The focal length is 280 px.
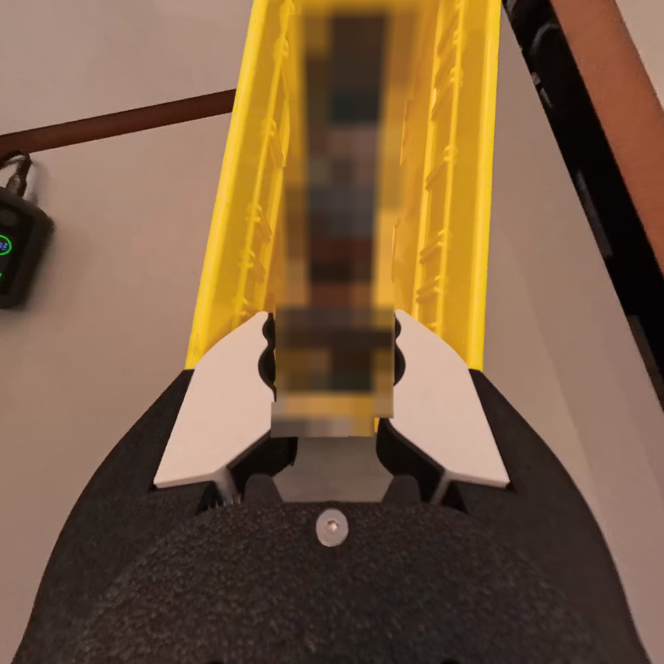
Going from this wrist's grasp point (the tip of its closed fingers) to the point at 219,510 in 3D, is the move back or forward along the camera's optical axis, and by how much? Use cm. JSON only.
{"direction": "back", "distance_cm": 9.2}

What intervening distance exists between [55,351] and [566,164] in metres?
0.435

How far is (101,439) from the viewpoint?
190mm

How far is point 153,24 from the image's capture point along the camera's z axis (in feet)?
0.747

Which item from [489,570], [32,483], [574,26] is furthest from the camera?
[574,26]

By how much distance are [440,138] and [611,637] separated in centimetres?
19.0

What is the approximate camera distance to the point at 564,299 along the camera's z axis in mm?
219

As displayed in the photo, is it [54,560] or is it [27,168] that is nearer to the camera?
[54,560]

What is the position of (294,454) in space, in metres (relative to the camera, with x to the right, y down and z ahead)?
(-0.026, 0.085, 0.192)

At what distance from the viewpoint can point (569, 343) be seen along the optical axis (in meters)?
0.215

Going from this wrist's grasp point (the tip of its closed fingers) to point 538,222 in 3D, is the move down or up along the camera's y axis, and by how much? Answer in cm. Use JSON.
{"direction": "up", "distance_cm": 8.0}

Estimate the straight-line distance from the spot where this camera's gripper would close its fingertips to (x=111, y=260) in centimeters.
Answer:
17.9

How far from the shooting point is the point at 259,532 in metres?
0.049

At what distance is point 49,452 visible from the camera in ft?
0.615

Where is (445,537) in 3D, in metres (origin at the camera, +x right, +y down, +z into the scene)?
(0.020, 0.035, 0.048)

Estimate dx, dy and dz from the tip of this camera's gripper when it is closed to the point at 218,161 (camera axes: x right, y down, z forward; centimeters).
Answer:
(-8.9, -12.5, 7.4)

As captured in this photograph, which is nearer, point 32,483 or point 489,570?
point 489,570

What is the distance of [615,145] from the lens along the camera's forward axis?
203 millimetres

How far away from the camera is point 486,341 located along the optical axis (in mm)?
212

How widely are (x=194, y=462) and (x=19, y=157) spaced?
0.968 ft

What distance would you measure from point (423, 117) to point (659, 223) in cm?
17.7

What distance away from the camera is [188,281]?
20.6cm

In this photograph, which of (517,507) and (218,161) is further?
(218,161)

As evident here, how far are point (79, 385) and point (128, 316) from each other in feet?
0.186

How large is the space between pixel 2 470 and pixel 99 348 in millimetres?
98

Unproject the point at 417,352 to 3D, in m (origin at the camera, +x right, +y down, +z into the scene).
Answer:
(0.030, 0.007, 0.098)

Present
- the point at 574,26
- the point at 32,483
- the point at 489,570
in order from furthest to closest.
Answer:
the point at 574,26, the point at 32,483, the point at 489,570
